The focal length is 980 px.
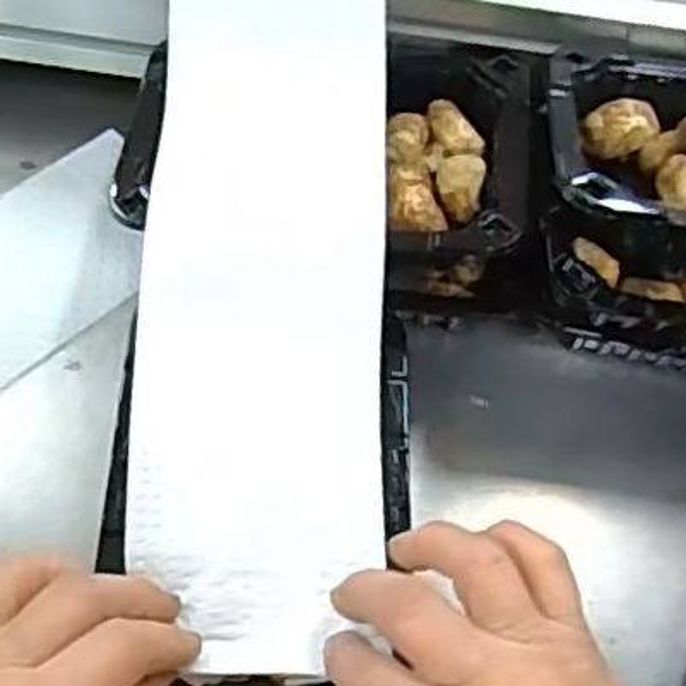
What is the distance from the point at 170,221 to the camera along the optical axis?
1.412 feet

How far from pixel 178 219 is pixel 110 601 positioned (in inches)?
6.84

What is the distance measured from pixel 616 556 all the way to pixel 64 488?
0.257 m

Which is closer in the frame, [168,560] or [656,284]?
[168,560]

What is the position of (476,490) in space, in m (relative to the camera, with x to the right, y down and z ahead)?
(0.063, 0.070, 0.465)

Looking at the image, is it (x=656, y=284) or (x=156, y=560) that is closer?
(x=156, y=560)

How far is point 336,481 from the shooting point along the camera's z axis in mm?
402

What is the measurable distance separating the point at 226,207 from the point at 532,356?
178 millimetres

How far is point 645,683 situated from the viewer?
42.6cm

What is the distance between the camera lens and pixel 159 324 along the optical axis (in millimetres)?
415

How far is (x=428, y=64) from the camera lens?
498 millimetres

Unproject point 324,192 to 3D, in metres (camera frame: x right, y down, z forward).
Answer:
(-0.009, -0.068, 0.445)

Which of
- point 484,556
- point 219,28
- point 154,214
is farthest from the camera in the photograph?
point 219,28

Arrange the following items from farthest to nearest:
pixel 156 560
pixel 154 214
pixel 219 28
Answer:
pixel 219 28, pixel 154 214, pixel 156 560

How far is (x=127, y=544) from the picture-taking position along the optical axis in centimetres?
37.8

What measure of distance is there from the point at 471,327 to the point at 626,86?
0.138 meters

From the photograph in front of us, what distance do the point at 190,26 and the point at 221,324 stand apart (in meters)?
0.156

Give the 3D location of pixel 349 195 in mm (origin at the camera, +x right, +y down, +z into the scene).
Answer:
(3, -66, 443)

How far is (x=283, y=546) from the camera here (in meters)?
0.388

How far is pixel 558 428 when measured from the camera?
1.587 feet

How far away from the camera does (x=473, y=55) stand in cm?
49.3

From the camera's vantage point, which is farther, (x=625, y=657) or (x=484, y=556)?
(x=625, y=657)

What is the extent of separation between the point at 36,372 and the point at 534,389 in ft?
0.811
